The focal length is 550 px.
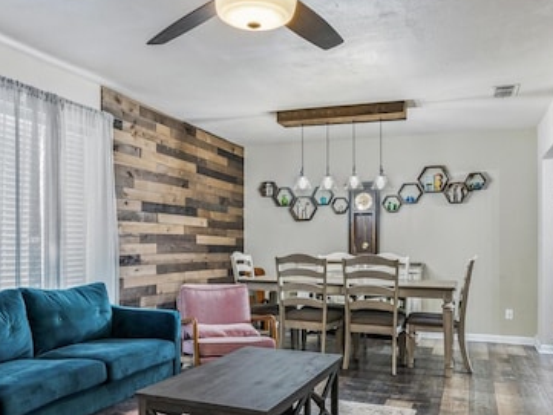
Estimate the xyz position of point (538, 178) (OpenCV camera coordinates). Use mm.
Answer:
(2879, -300, 6662)

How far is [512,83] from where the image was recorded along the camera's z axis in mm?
5039

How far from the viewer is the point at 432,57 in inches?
171

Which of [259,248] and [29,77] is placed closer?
[29,77]

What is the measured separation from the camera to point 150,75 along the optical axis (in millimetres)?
4560

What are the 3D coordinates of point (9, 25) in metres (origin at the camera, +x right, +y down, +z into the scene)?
(-1.69, -1.16, 3.45)

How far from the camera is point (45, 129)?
4051 mm

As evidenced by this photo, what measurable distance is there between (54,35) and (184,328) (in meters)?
2.47

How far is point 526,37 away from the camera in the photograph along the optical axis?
3.99 metres

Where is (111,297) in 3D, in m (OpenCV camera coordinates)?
(-1.44, 0.78, 4.64)

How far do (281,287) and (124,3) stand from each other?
2978 millimetres

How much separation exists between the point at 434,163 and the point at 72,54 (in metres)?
4.61

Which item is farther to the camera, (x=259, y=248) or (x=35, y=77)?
(x=259, y=248)

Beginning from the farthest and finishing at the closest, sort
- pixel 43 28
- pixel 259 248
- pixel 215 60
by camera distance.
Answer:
pixel 259 248
pixel 215 60
pixel 43 28

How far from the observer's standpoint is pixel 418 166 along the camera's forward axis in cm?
714

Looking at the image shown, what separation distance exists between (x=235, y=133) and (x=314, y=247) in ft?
5.99

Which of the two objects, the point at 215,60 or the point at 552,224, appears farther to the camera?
the point at 552,224

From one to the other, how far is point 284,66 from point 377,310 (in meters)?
2.33

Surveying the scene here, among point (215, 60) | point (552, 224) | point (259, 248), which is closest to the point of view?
point (215, 60)

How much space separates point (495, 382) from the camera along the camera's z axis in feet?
15.5

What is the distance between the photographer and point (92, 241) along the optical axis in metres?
4.46

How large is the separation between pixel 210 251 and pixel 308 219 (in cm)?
147

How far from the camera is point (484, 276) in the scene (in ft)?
22.4
